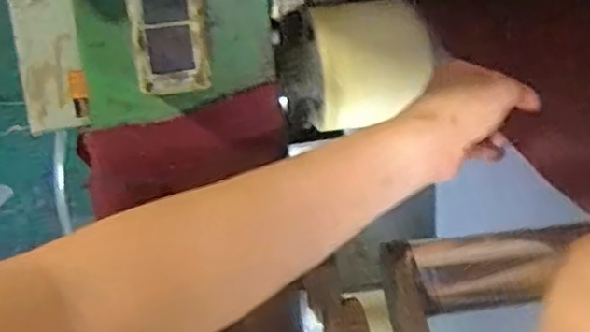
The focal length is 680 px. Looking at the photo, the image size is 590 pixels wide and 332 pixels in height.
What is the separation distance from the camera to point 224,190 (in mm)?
395

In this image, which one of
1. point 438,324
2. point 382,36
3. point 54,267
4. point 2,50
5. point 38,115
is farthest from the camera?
point 2,50

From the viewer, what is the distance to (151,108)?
1.389 ft

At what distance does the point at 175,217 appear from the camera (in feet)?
1.24

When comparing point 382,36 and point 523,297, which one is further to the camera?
point 382,36

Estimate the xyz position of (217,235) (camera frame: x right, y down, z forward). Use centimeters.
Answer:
(-4.3, 3.8, 37.4)

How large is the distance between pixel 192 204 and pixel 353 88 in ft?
1.09

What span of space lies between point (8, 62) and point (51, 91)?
1.71 meters

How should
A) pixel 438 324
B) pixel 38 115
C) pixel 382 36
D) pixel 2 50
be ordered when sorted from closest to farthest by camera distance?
1. pixel 38 115
2. pixel 382 36
3. pixel 438 324
4. pixel 2 50

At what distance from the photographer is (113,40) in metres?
0.42

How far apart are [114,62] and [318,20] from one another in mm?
305

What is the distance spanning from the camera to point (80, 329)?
0.34 m

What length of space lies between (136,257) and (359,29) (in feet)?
1.29

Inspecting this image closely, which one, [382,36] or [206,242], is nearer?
[206,242]

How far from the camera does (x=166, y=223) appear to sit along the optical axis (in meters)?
0.37

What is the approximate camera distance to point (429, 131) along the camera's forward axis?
0.42 metres

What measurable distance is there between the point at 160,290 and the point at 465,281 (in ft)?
0.66

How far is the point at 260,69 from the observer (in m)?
0.42

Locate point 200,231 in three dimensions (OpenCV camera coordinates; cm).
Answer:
(-5.2, 3.6, 37.5)

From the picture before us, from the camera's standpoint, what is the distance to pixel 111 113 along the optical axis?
1.402 feet

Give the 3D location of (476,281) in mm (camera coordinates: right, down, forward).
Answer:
(117, 74, 448)
